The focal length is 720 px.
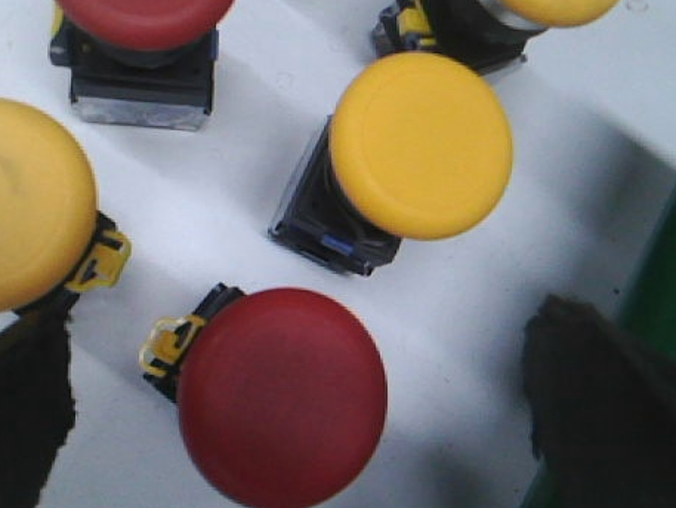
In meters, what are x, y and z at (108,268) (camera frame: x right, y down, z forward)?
(-0.052, 0.003, 0.164)

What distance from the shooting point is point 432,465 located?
8.47 inches

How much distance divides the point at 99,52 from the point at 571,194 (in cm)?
15.2

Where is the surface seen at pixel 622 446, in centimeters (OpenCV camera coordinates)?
(3.4, 2.3, 9.3)

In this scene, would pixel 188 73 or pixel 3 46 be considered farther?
pixel 3 46

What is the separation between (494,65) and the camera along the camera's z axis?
19.8cm

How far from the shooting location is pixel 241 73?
0.21 meters

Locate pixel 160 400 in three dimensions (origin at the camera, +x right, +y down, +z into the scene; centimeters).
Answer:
(-4.8, 3.9, 19.8)

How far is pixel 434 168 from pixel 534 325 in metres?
0.04

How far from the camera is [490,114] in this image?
0.482 feet

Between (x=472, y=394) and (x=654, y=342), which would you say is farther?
(x=472, y=394)

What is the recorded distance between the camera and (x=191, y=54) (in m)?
0.17

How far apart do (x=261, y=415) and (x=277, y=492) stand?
0.043ft

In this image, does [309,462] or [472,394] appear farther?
[472,394]

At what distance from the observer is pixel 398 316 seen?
217 millimetres

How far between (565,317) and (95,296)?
0.432ft

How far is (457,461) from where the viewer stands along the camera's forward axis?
0.22 meters

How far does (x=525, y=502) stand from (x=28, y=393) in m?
0.11

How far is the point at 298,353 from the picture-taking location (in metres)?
0.13

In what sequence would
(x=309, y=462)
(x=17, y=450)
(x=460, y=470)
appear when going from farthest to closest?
(x=460, y=470)
(x=309, y=462)
(x=17, y=450)

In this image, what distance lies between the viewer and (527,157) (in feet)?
0.77

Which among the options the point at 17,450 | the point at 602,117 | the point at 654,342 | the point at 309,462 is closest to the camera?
the point at 17,450

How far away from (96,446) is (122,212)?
0.06m
